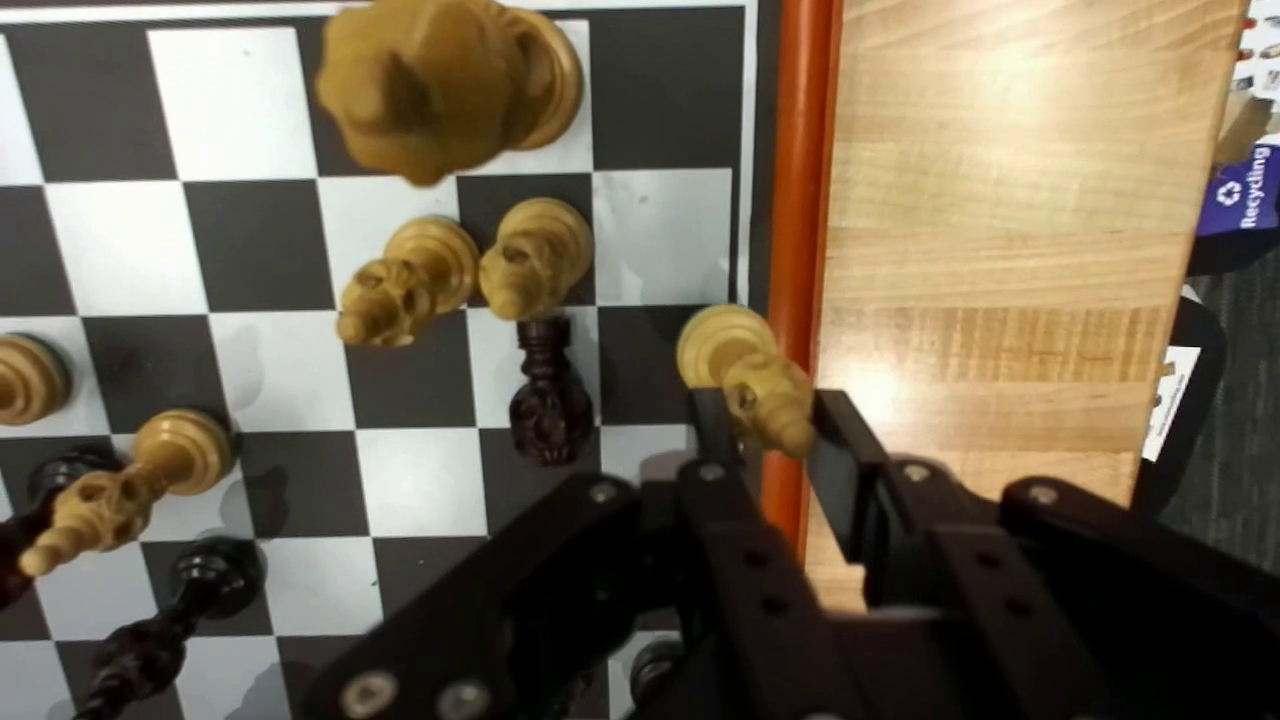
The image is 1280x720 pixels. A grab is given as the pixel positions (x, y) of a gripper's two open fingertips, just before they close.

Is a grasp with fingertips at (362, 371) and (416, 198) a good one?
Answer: Yes

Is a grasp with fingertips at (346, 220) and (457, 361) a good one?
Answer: Yes

